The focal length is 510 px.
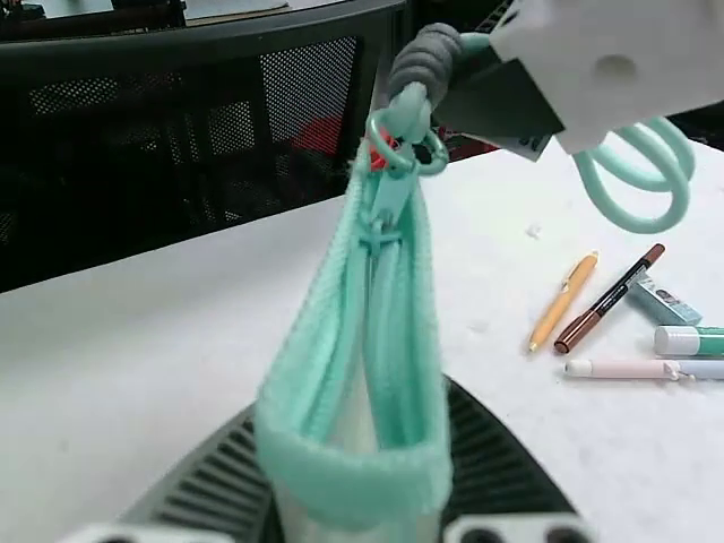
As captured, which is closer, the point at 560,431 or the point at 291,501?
the point at 291,501

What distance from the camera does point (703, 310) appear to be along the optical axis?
0.40m

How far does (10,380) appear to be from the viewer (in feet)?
1.15

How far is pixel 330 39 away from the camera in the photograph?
1.643 feet

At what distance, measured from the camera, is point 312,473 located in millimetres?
82

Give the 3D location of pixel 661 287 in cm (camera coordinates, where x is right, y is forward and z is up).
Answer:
(23.4, 40.2, -1.1)

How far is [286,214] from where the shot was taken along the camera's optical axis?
509mm

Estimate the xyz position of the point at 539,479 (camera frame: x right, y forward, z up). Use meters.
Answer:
(0.031, 0.089, -0.035)

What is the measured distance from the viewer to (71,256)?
1.808 ft

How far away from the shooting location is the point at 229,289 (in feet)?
1.38

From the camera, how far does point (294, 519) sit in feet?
0.28

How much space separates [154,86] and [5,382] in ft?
0.89

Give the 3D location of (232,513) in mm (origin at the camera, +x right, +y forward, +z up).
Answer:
(-21, 83, -39)

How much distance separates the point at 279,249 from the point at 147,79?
0.19 m

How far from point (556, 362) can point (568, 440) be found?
63 mm

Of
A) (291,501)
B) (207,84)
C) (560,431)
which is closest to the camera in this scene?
(291,501)

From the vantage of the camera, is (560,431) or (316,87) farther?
(316,87)

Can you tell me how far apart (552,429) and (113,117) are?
1.438 feet

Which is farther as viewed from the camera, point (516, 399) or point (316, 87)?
point (316, 87)

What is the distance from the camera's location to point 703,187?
0.54m

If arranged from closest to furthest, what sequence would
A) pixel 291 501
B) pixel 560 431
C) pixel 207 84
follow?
pixel 291 501, pixel 560 431, pixel 207 84

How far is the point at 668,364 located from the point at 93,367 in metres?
0.40

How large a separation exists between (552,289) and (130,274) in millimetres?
353
